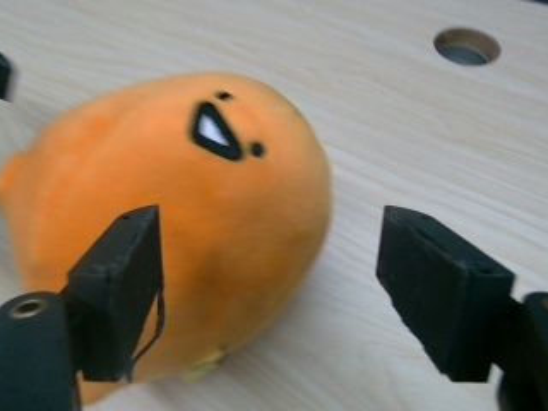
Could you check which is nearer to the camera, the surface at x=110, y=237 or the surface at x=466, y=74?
the surface at x=110, y=237
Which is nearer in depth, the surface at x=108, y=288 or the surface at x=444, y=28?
the surface at x=108, y=288
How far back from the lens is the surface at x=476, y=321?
73 mm
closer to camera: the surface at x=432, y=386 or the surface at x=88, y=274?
the surface at x=88, y=274
